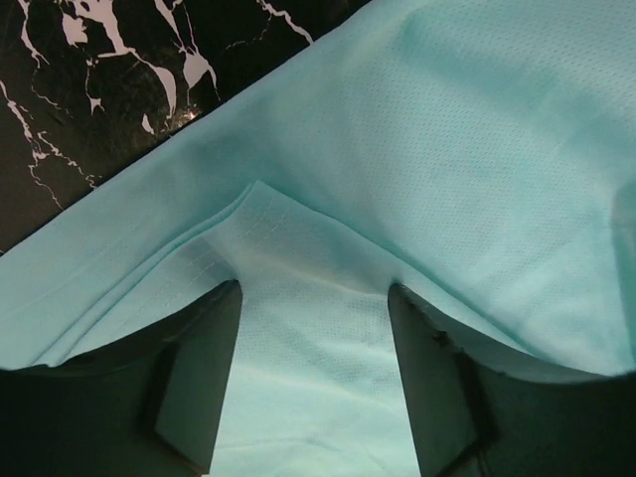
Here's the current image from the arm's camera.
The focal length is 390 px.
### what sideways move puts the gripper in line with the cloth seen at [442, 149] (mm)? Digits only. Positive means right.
44

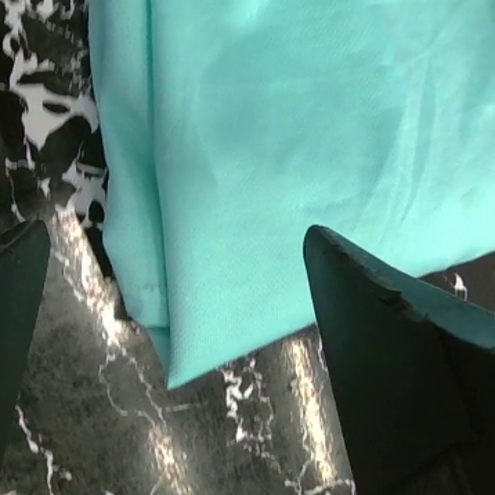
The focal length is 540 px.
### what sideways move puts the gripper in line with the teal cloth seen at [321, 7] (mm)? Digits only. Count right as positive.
54

